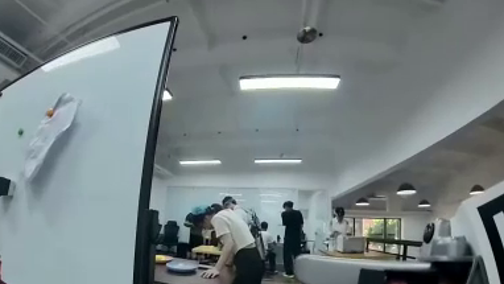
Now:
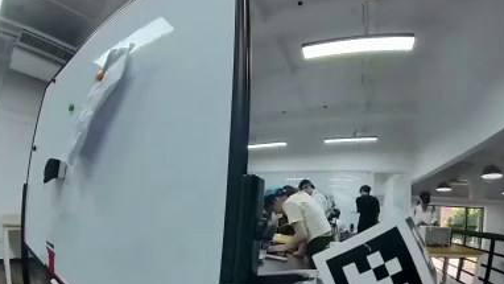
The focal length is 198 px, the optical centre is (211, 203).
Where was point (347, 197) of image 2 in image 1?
[274, 211]
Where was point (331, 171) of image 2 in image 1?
[260, 187]
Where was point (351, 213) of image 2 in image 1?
[278, 225]
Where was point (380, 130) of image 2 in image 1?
[305, 153]
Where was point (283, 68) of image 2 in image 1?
[222, 92]
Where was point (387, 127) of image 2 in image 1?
[311, 151]
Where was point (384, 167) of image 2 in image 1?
[307, 185]
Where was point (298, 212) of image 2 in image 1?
[225, 226]
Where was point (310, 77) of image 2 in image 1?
[245, 103]
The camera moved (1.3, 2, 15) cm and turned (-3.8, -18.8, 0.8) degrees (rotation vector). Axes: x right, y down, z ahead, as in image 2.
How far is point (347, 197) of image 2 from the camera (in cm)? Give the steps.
In image 1: (274, 211)
Lens distortion: too large to triangulate
Depth ~ 445.0 cm
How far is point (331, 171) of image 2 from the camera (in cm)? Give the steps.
In image 1: (260, 187)
Lens distortion: too large to triangulate
Depth ~ 470.9 cm
